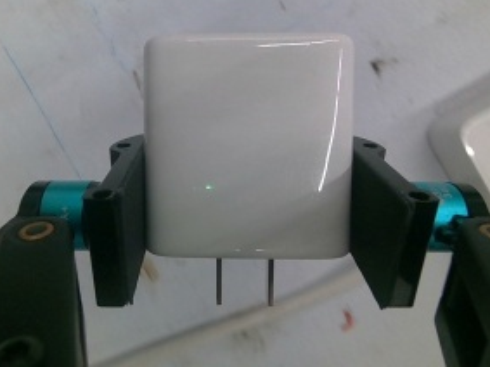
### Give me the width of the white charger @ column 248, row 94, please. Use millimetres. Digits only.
50

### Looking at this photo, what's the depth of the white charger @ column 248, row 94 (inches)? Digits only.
3.6

